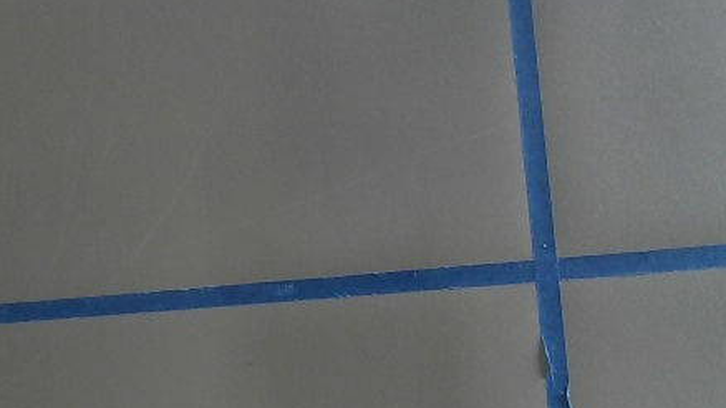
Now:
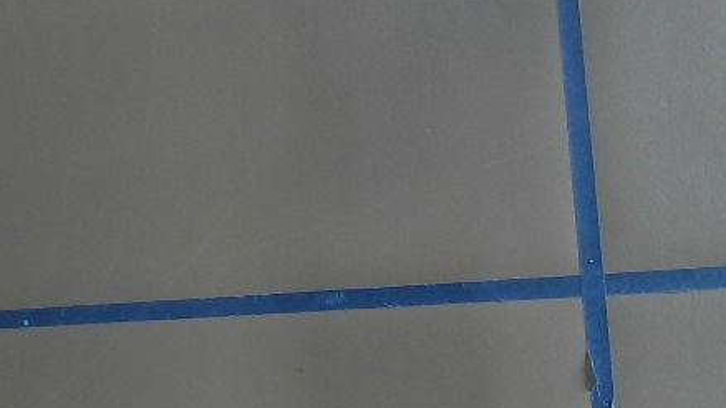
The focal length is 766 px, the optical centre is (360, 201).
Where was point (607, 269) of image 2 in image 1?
[561, 253]
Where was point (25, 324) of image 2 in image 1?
out of view
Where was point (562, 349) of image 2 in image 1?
[516, 336]
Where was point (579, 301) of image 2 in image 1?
[532, 286]
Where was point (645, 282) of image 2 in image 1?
[600, 266]
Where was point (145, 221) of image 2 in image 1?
[86, 213]
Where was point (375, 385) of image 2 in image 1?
[326, 378]
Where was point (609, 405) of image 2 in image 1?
[564, 393]
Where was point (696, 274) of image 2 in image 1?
[652, 257]
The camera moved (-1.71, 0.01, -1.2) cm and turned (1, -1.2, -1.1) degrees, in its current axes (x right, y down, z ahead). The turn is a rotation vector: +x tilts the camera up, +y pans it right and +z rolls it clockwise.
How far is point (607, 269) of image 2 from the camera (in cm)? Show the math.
In image 1: (561, 253)
Lens distortion: small
Without the rotation = (561, 253) rotated by (-1, 1.2, 1.1) degrees = (577, 271)
Shift in x = 577 − 607 = -30 px
Pixels from centre = 577 − 360 = 217 px
Depth = (focal length × move right − pixels from centre × move ahead) ÷ shift = (766 × (-1.71) − 217 × (-1.2)) ÷ (-30) = (-1309.86 − (-260.4)) ÷ (-30) = -1049.46 ÷ (-30) = 35.0 cm
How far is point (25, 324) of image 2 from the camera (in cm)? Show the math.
In image 1: out of view, so can't triangulate
Depth by eye ≈ 40.0 cm
